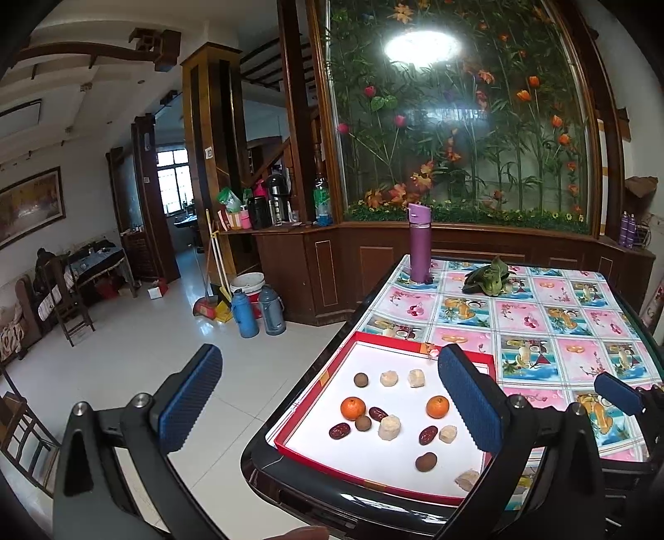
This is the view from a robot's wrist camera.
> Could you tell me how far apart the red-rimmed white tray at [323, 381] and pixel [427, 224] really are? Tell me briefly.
That's roughly 19.3 in.
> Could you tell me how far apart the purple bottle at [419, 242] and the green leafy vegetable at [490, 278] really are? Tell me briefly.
That's roughly 8.5 in.
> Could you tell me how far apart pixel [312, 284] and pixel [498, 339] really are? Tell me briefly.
That's roughly 55.9 in.
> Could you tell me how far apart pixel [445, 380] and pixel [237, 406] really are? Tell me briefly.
That's roughly 55.0 in.
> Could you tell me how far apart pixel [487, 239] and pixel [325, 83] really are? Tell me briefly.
That's roughly 55.0 in.
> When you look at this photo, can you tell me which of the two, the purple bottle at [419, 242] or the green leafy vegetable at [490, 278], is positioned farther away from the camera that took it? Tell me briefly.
The purple bottle, by depth.
